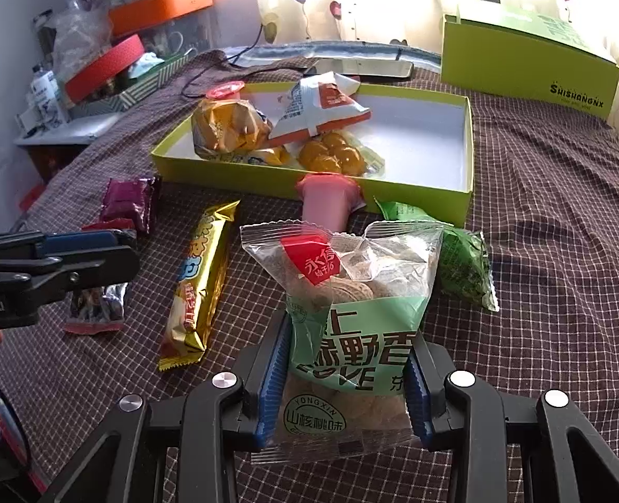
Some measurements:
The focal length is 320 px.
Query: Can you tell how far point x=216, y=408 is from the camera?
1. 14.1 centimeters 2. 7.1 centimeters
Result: 2
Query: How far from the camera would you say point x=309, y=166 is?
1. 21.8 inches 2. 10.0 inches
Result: 2
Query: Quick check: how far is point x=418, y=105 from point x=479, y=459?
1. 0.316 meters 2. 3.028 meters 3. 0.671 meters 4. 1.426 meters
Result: 1
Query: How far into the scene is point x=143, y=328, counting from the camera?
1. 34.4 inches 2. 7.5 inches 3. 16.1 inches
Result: 2
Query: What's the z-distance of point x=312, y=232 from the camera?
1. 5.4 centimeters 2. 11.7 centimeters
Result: 2
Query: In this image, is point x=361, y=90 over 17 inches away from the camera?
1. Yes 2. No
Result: 2
